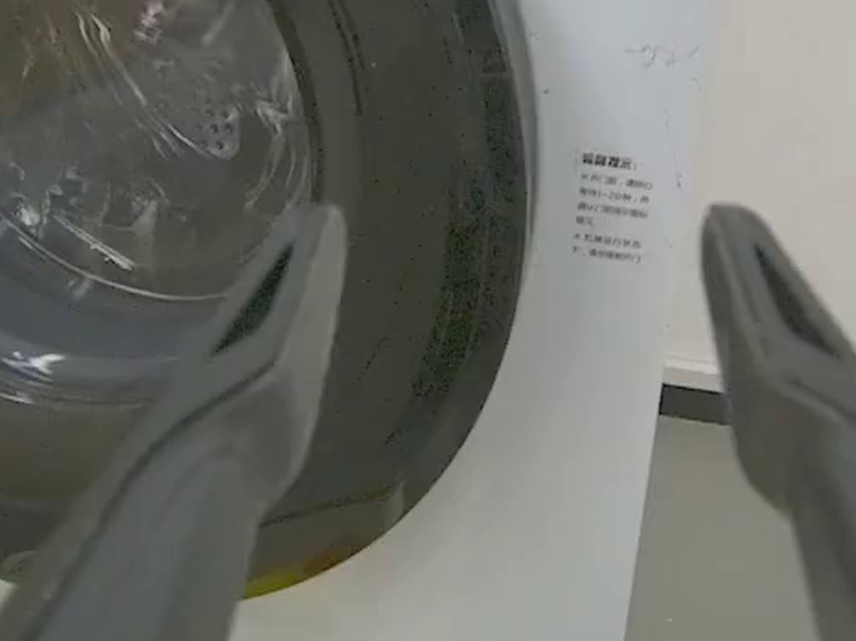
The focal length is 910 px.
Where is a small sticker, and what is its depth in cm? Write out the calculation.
Position in the image: (612, 186)
Opposite edges: (608, 260), (619, 155)
Size in the image = √((619 − 608)² + (260 − 155)²) = 106 px
True size ≈ 4.5 cm
Distance from the camera = focal length × true size ÷ size in the image = 910 × 4.5 ÷ 106 = 38.6 cm
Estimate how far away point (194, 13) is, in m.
0.424
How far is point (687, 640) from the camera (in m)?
0.736
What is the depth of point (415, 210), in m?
0.350
